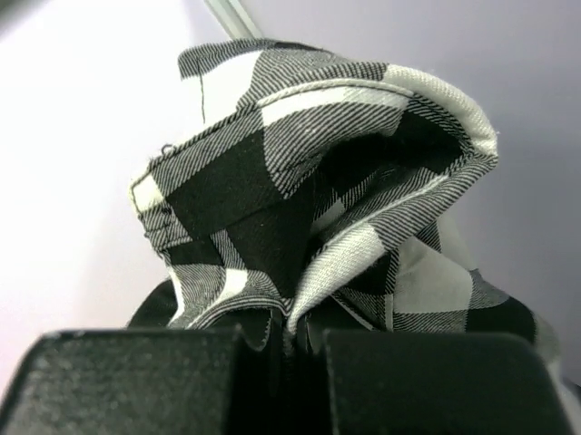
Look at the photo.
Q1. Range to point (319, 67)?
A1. ~9.3 cm

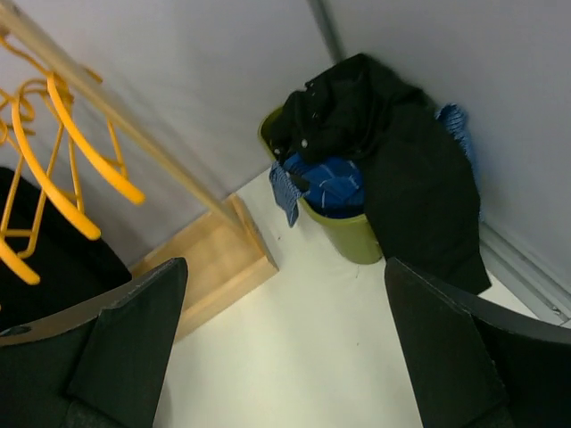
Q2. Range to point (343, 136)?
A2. ~57.5 cm

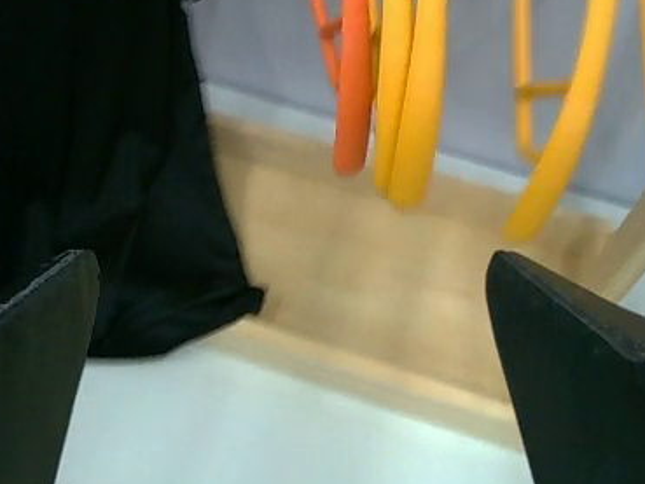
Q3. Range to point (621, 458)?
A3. ~9.4 cm

